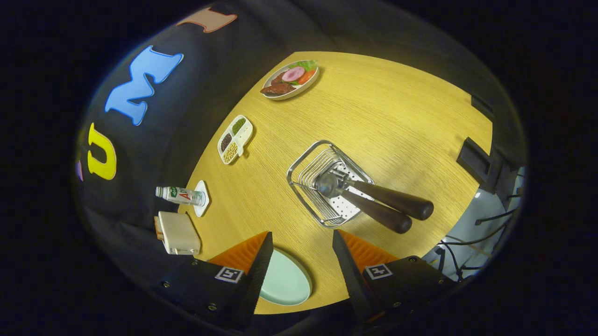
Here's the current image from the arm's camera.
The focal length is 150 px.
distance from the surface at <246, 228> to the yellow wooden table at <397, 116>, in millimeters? 416 mm
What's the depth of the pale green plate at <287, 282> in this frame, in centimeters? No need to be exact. 23 cm
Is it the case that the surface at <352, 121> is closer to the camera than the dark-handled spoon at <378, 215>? no
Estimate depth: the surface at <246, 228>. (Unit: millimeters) 324 mm
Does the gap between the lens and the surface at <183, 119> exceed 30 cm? yes
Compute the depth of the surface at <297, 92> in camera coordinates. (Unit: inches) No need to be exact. 13 in
